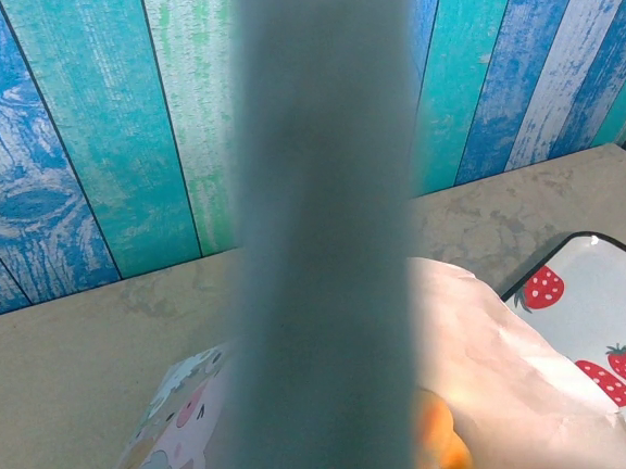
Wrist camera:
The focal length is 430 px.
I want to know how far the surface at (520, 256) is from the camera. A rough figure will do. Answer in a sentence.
The camera is separated from the surface at (520, 256) by 20 inches.
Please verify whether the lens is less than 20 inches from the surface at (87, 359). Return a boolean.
true
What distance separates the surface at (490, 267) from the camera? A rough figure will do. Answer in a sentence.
The surface at (490, 267) appears at a camera distance of 20 inches.
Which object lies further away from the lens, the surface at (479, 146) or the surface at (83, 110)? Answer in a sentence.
In terms of distance to the camera, between the surface at (479, 146) and the surface at (83, 110) the larger belongs to the surface at (479, 146).
